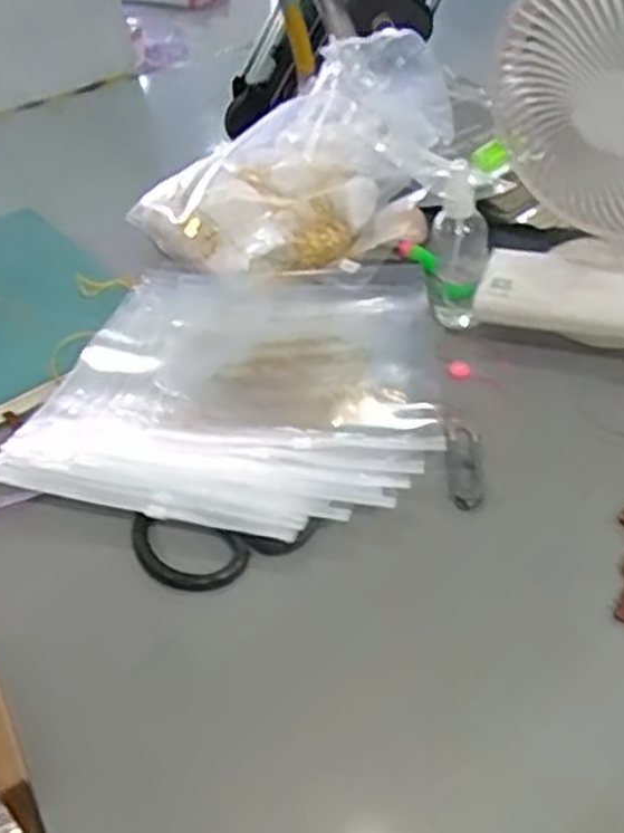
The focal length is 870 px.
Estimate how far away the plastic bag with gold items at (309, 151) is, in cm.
78.3
